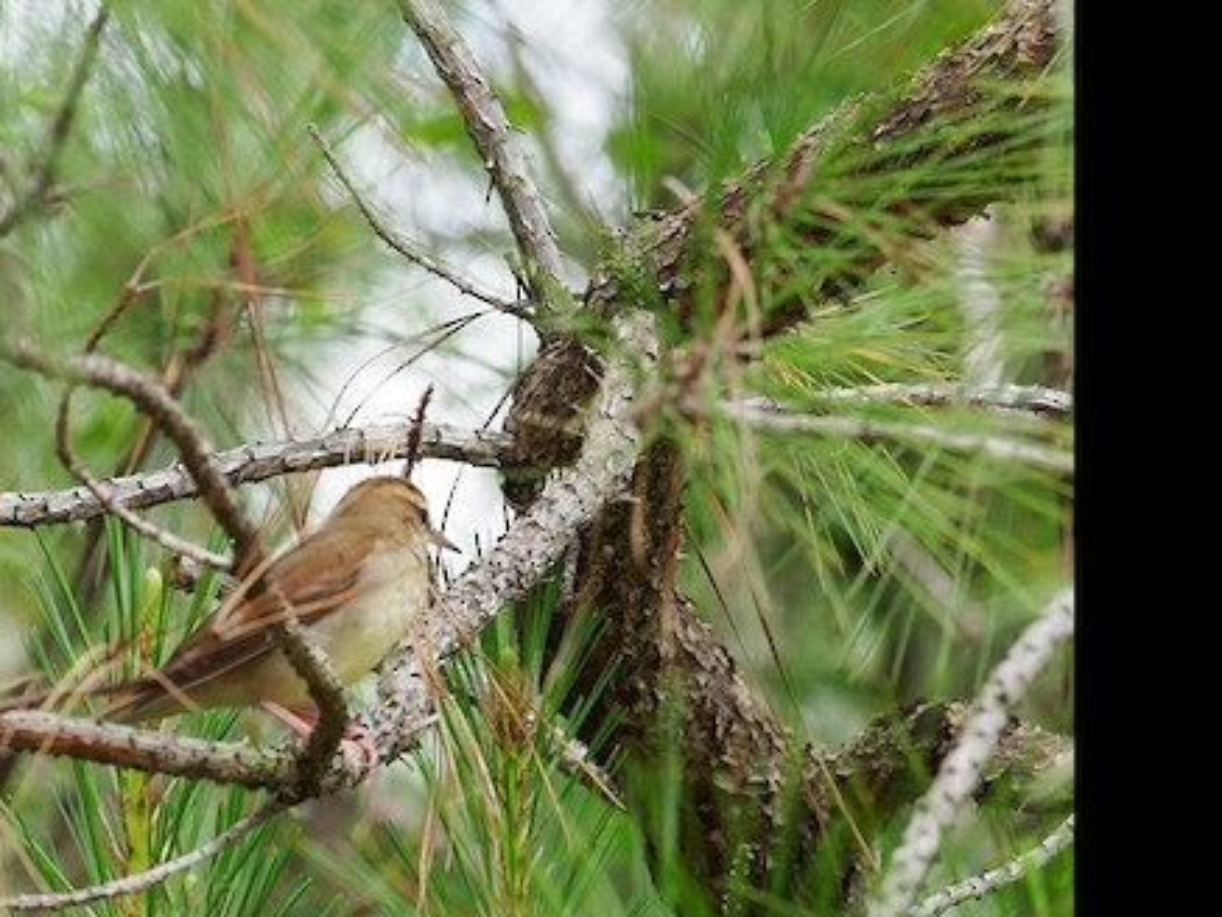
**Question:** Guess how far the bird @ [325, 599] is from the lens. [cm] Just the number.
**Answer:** 102.7

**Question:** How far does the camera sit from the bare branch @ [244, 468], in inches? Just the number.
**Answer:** 38.2

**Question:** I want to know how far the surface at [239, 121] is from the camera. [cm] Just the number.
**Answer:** 94.0

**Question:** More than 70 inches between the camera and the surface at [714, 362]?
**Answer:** No.

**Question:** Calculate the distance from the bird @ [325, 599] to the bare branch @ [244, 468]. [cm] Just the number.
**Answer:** 7.3

